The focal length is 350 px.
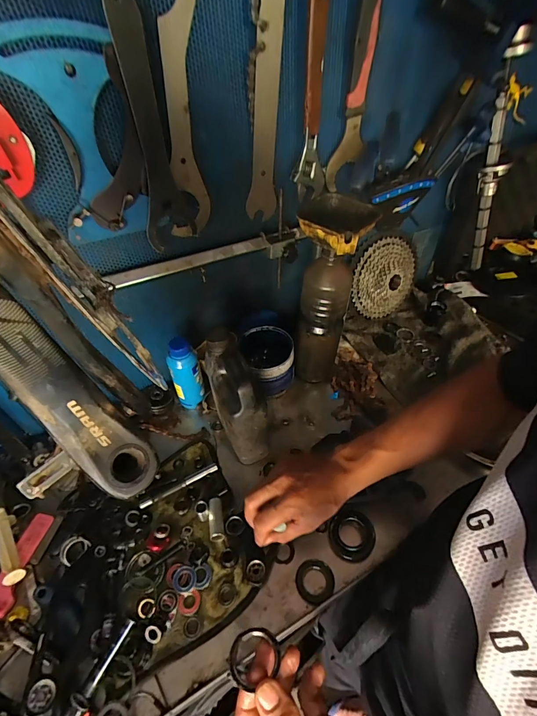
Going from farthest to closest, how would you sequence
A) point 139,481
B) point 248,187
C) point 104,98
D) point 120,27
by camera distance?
point 248,187
point 104,98
point 120,27
point 139,481

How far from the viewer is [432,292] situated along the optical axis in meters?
0.806

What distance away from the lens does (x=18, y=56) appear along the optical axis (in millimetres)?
308

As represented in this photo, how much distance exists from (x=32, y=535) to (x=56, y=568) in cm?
5.7

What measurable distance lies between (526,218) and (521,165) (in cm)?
21.6

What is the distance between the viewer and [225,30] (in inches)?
14.82

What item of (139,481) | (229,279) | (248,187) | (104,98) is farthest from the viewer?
(229,279)

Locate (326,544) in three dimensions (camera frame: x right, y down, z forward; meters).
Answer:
(0.079, 0.253, 0.473)

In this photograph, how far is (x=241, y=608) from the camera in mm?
432

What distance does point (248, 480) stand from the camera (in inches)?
21.62

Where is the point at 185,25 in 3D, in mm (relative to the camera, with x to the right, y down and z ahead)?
(-84, -338, 354)

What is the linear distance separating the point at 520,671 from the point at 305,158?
56.7 cm

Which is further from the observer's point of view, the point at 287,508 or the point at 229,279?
the point at 229,279

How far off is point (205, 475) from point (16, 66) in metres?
0.513

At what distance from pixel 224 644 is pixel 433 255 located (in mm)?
833

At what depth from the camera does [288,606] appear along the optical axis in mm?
431

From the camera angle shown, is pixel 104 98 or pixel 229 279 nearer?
pixel 104 98

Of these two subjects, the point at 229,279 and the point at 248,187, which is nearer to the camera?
the point at 248,187

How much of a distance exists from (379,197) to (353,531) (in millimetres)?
525

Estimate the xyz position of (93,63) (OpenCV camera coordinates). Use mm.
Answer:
(-165, -278, 330)

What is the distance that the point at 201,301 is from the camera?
563 mm

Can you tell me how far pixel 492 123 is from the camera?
55.5 centimetres

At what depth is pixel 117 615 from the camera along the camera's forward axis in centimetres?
42.3
